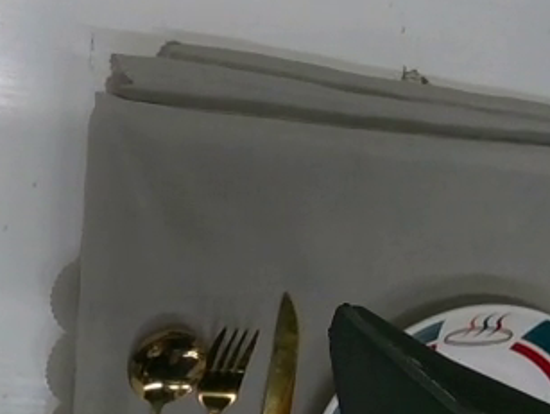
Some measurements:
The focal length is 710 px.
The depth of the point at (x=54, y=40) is 31.7 cm.
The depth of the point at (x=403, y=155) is 36.6 cm.
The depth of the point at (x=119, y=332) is 33.6 cm.
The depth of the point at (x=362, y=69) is 36.9 cm.
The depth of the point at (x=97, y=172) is 31.2 cm.
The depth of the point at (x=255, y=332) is 36.8 cm.
